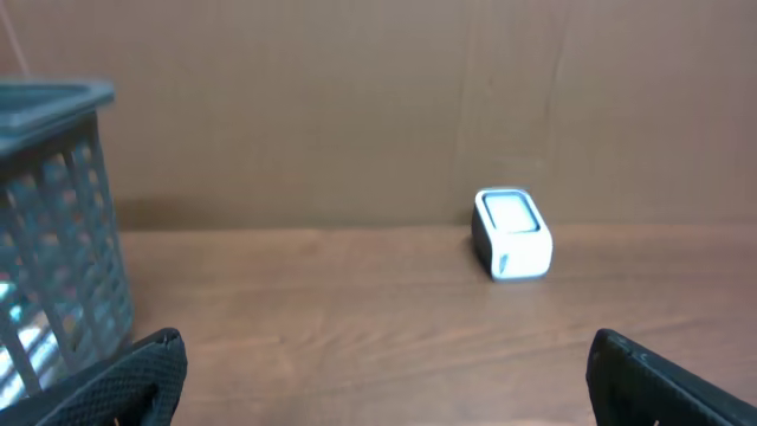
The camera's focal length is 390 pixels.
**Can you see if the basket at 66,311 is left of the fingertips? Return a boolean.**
True

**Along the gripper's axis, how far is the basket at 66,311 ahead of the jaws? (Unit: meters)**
0.168 meters.

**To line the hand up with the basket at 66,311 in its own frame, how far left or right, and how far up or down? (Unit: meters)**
Left by 0.251 meters / down by 0.132 meters.

